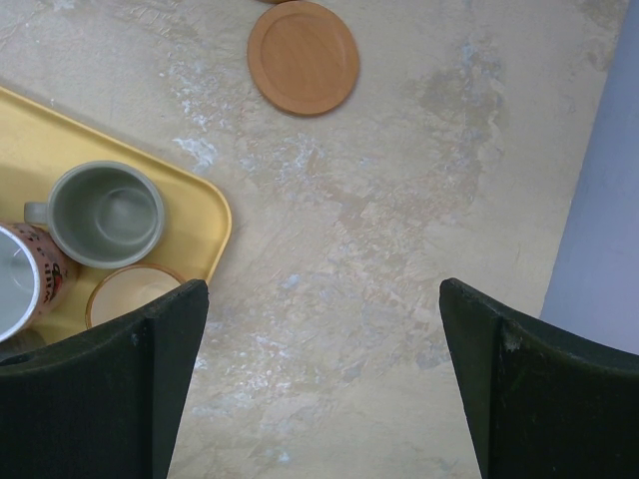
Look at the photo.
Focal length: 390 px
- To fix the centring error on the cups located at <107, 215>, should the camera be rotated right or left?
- Left
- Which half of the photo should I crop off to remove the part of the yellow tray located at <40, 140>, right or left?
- Left
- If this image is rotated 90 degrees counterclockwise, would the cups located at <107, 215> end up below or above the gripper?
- Below
